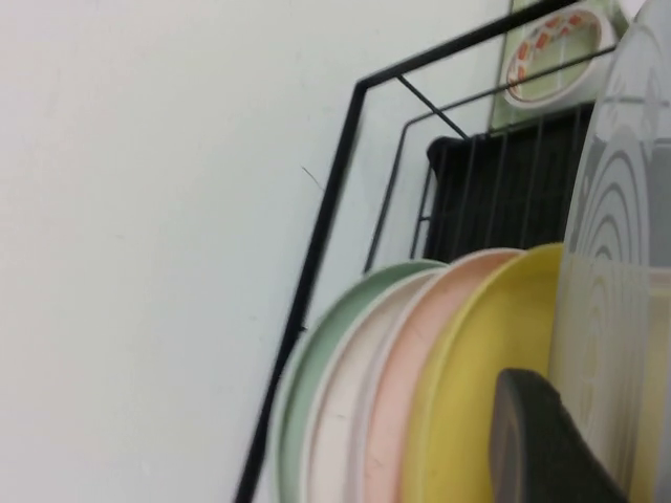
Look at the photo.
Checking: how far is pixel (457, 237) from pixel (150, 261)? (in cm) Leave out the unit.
22.1
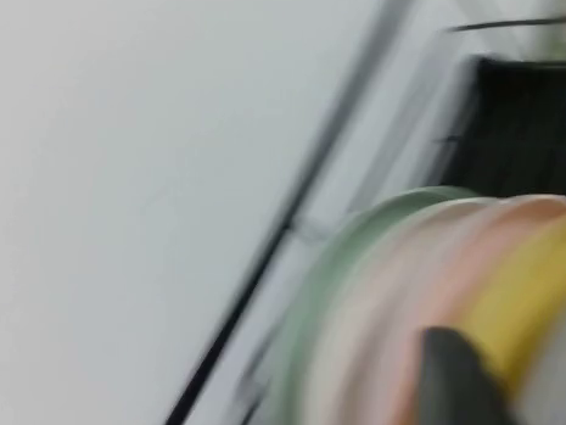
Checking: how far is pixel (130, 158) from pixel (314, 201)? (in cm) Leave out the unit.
14.0
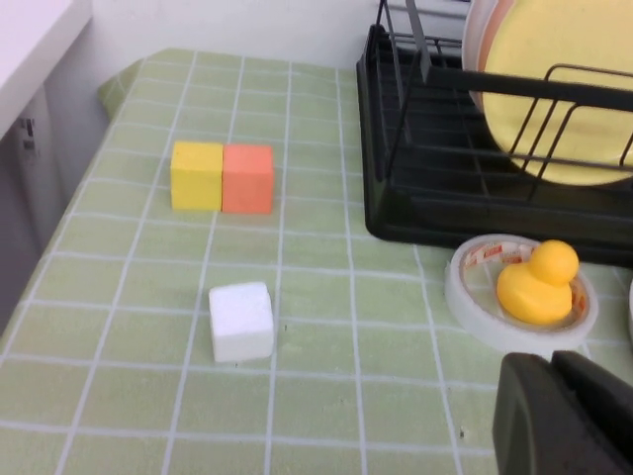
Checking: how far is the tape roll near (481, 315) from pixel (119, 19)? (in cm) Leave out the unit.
53.5
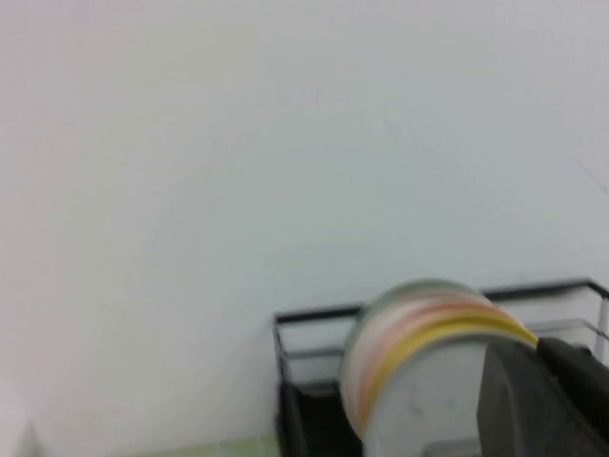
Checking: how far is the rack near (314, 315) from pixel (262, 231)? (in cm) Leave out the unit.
11.3
